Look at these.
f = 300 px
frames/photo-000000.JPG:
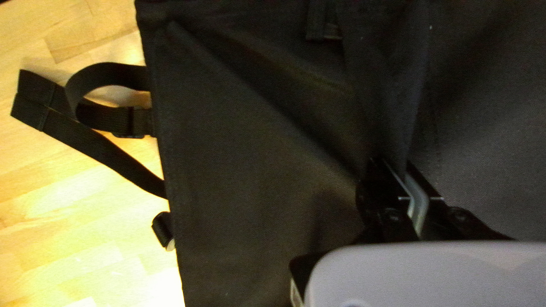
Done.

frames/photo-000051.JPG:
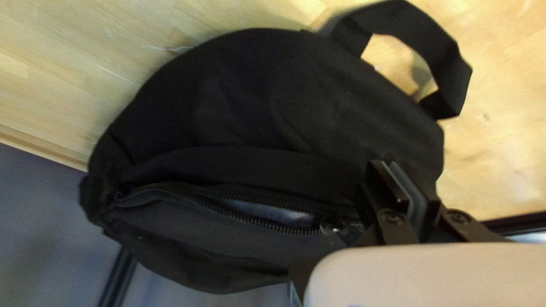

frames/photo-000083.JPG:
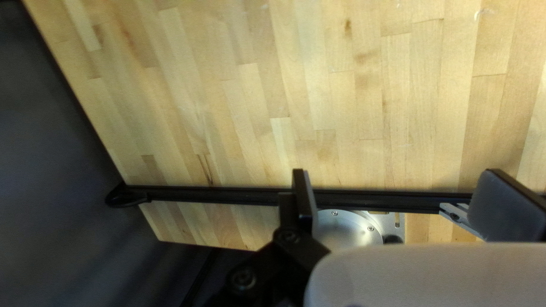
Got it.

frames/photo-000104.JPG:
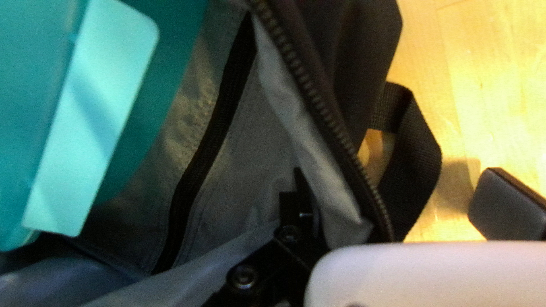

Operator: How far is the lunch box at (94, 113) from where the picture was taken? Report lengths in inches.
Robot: approximately 4.5in
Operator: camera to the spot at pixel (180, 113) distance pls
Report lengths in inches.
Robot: approximately 7.2in
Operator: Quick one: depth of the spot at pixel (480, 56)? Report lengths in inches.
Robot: approximately 5.9in
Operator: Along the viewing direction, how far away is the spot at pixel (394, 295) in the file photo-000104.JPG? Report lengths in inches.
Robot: approximately 2.7in
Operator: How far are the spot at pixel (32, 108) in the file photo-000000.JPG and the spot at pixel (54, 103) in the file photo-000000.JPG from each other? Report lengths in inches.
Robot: approximately 1.0in
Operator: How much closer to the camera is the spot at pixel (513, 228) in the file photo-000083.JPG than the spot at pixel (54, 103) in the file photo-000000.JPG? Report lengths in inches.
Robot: 7.4in
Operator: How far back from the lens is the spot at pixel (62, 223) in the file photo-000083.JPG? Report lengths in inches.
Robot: approximately 24.0in
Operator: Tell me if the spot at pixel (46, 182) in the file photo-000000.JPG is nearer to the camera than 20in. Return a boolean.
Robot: true
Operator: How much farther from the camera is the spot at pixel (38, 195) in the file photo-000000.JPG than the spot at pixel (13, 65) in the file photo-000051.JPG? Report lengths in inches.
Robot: 2.1in
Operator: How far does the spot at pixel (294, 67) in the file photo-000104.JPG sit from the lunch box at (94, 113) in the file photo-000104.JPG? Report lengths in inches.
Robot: approximately 3.1in
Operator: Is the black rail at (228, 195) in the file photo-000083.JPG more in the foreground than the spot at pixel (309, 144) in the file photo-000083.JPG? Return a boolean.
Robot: false
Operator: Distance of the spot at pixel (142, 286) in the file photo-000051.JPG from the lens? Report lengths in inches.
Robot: approximately 25.3in
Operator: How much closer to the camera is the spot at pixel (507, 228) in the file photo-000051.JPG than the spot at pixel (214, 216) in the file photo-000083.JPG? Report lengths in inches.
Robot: 4.6in
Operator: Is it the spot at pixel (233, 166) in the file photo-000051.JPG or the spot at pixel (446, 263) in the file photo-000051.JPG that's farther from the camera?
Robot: the spot at pixel (233, 166) in the file photo-000051.JPG
